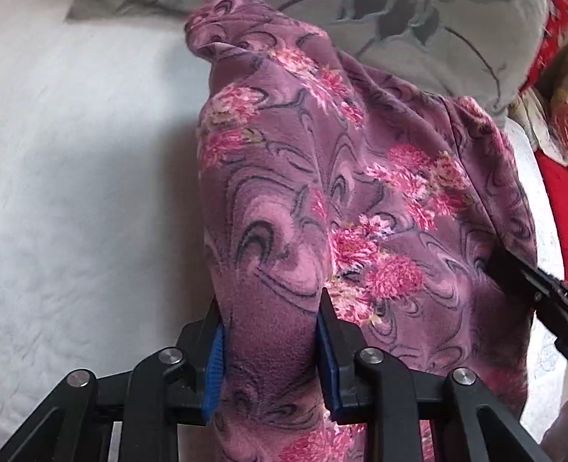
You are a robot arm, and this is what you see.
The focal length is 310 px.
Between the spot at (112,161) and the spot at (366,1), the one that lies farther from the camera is the spot at (366,1).
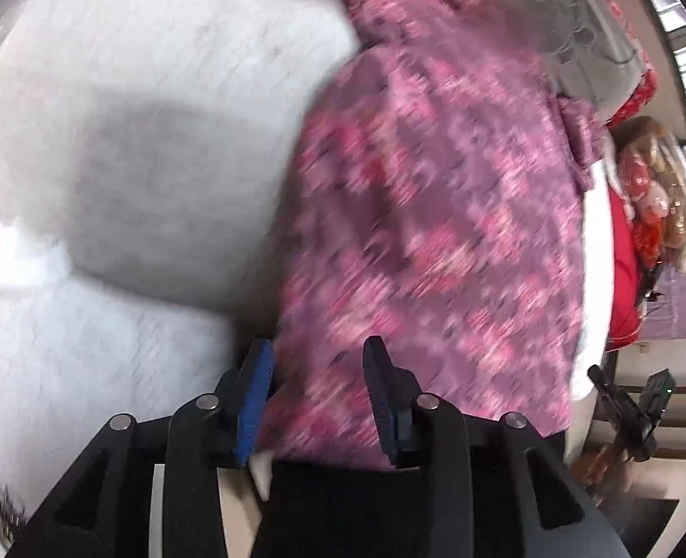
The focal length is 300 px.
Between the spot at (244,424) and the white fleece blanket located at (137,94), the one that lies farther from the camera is the white fleece blanket located at (137,94).
